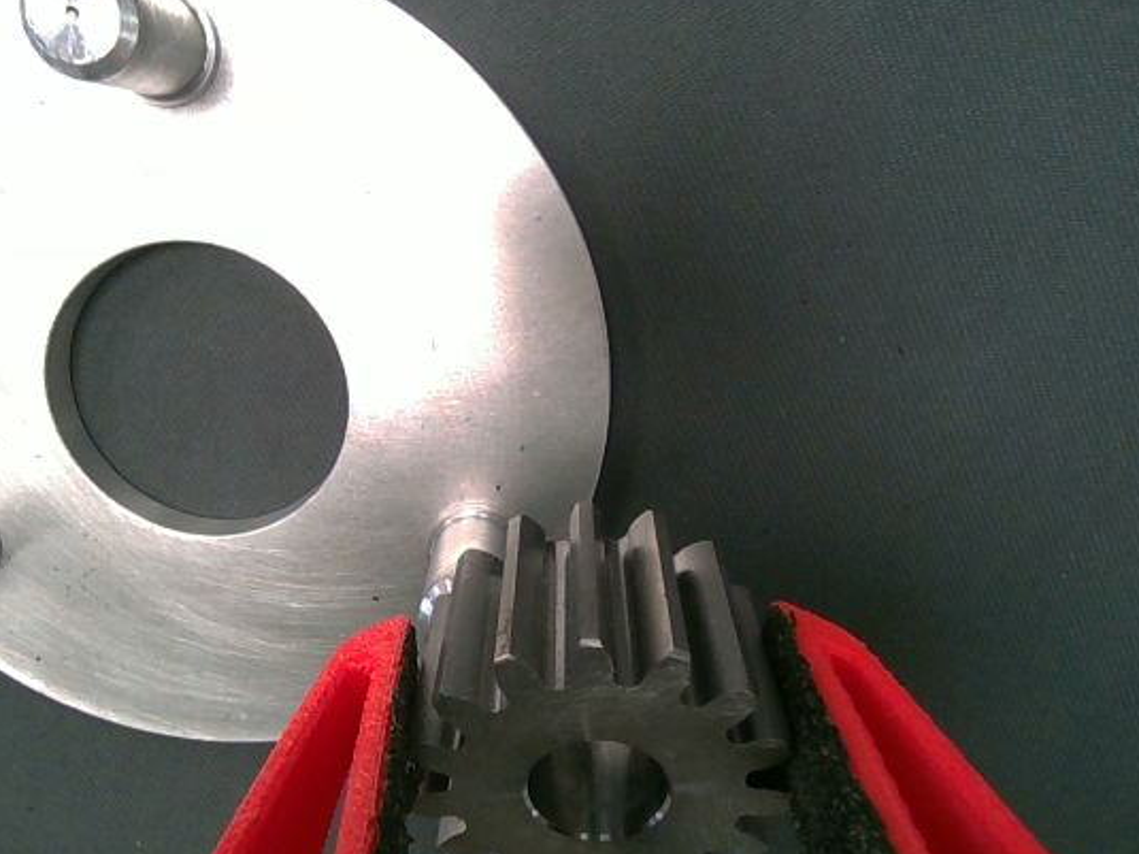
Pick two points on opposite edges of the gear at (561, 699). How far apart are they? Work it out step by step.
True span ≈ 3.6 cm
Endpoints: (424, 699), (778, 699)
Span in the image = 778 − 424 = 354 px
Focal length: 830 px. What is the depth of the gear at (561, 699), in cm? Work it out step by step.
Depth = focal length × true span ÷ span in the image = 830 × 3.6 ÷ 354 = 8.4 cm
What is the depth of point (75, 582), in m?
0.150
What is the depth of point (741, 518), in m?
0.152
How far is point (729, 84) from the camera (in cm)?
12.9
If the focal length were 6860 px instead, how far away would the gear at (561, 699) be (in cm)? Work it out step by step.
Depth = focal length × true span ÷ span in the image = 6860 × 3.6 ÷ 354 = 69.8 cm
